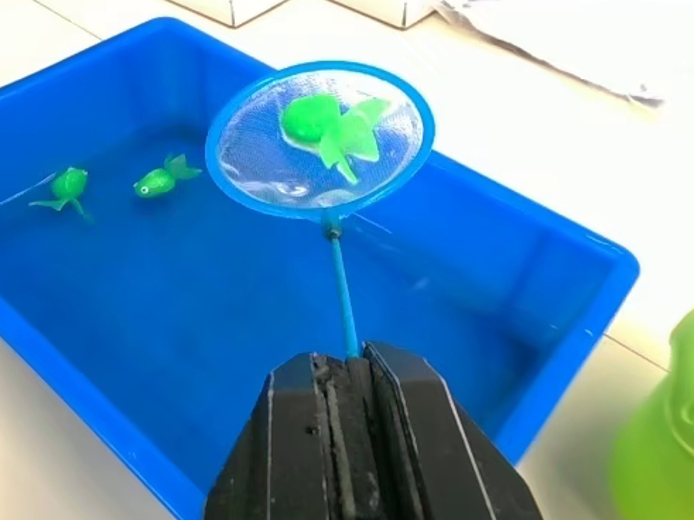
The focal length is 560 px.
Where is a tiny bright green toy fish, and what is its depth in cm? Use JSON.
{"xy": [69, 185], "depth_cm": 31.6}
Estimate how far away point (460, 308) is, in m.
0.274
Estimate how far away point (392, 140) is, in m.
0.181
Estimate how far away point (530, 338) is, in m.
0.264
